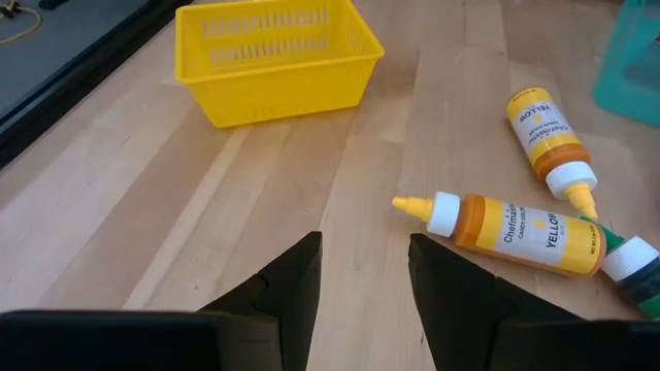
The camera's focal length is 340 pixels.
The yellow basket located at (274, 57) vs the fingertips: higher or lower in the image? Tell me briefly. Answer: The yellow basket located at (274, 57) is higher in the image.
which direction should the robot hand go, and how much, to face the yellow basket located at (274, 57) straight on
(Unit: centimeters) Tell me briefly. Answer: Roughly 6.9 cm to the left and 6.6 cm up.
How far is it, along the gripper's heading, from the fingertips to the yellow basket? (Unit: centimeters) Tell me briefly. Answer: Estimated 26.0 cm.
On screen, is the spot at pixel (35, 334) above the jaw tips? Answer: No.
